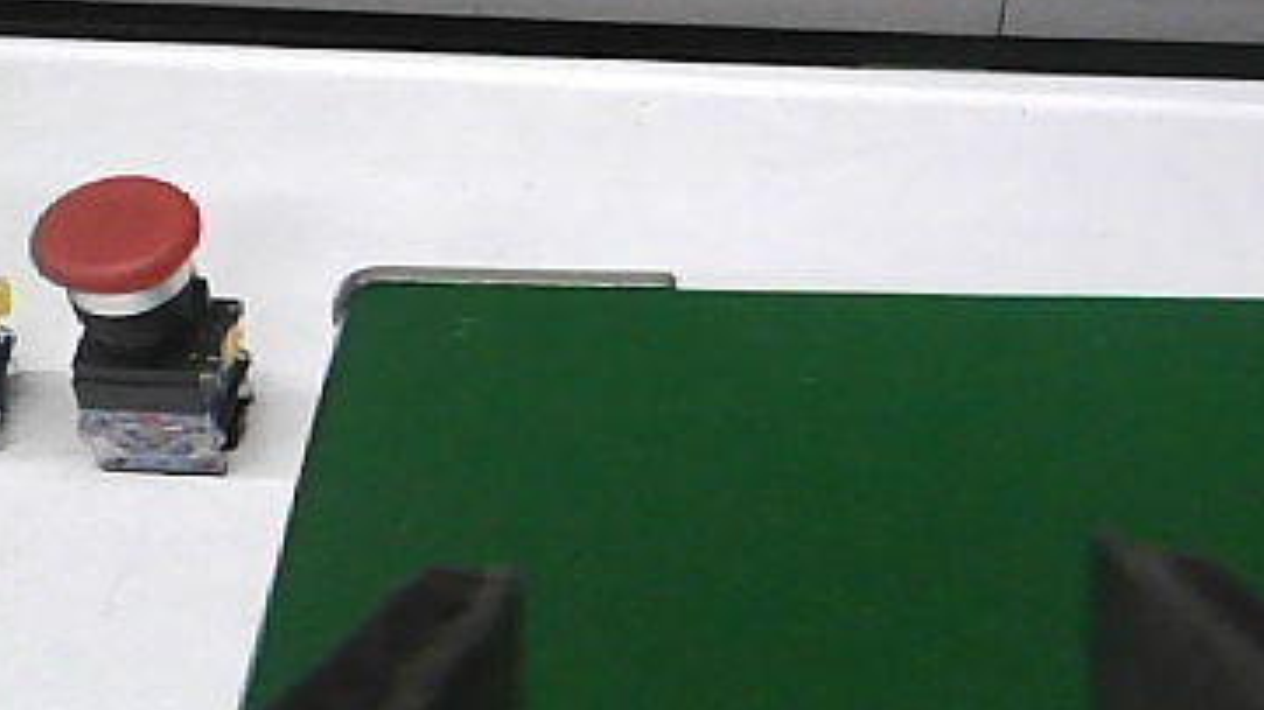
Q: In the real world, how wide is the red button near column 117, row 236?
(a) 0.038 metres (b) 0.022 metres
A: a
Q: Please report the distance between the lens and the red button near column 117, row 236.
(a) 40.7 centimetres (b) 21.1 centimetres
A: a
